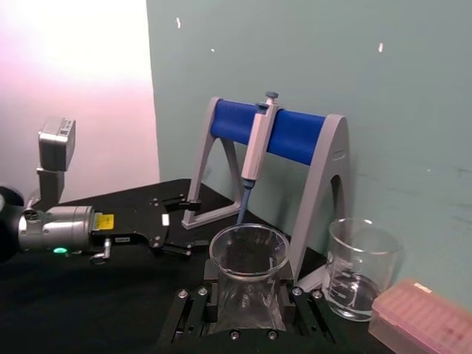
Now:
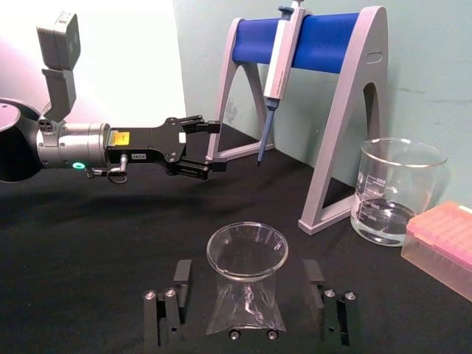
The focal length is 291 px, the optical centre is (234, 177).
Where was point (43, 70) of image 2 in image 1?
[38, 170]
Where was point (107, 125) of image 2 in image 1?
[92, 208]
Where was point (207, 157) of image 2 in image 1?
[183, 222]
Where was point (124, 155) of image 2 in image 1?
[108, 240]
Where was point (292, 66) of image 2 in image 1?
[267, 151]
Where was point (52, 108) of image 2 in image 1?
[41, 200]
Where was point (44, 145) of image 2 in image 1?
[27, 233]
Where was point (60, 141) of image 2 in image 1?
[44, 228]
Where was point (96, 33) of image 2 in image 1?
[73, 90]
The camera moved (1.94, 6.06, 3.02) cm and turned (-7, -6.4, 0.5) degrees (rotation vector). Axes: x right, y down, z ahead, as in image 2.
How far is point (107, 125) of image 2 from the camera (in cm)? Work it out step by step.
Same point in image 1: (92, 208)
Lens distortion: small
Without the rotation = (92, 208) rotated by (7, 6.4, -0.5) degrees = (131, 173)
Parallax in y = 173 - 125 = 48 px
Pixels from centre = 173 - 177 = -4 px
Depth = (focal length * move down - pixels from centre * move ahead) / parallax = (291 * 6.06 - (-4) * 3.02) / 48 = (1763.46 - (-12.08)) / 48 = 1775.54 / 48 = 37.0 cm
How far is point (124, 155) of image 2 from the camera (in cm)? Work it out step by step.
Same point in image 1: (108, 240)
Lens distortion: small
Without the rotation = (108, 240) rotated by (7, 6.4, -0.5) degrees = (147, 203)
Parallax in y = 203 - 155 = 48 px
Pixels from centre = 203 - 177 = 26 px
Depth = (focal length * move down - pixels from centre * move ahead) / parallax = (291 * 6.06 - 26 * 3.02) / 48 = (1763.46 - 78.52) / 48 = 1684.94 / 48 = 35.1 cm
